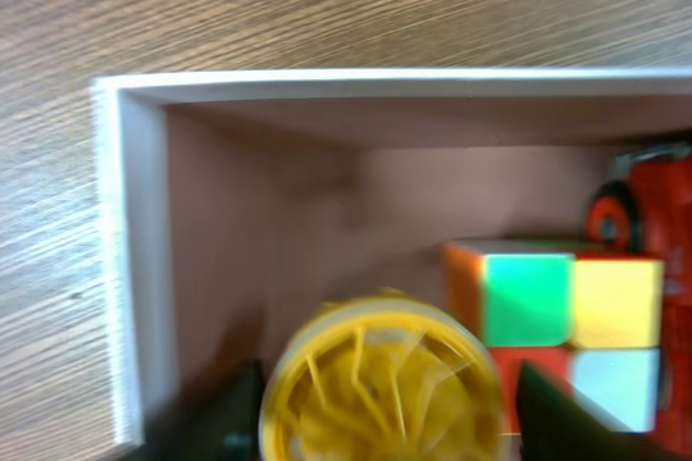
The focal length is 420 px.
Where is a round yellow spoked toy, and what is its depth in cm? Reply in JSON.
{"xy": [383, 391], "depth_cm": 7.7}
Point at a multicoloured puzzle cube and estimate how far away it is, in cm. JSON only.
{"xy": [558, 301], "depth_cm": 10.6}
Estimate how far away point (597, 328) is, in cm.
10.7
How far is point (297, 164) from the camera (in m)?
0.154
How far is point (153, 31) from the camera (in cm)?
14.8
